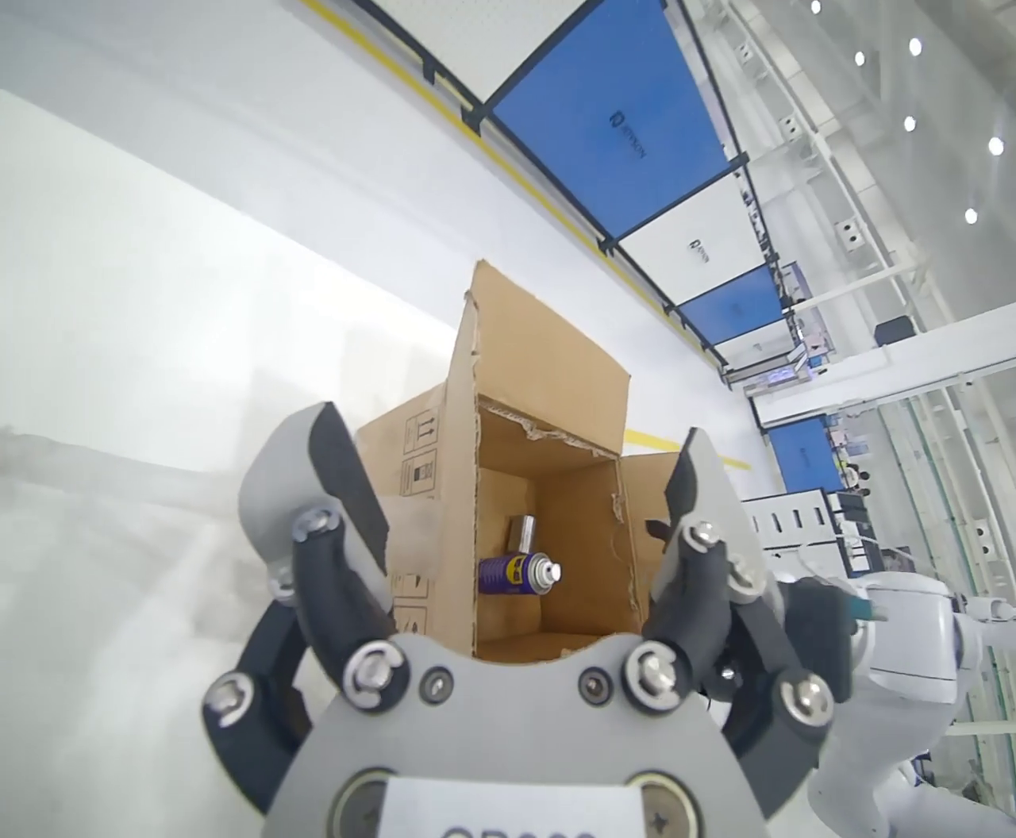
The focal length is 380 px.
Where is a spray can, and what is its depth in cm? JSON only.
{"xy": [511, 574], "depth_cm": 43.4}
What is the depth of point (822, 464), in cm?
590.9
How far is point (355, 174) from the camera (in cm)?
133.5
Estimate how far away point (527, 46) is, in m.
1.705
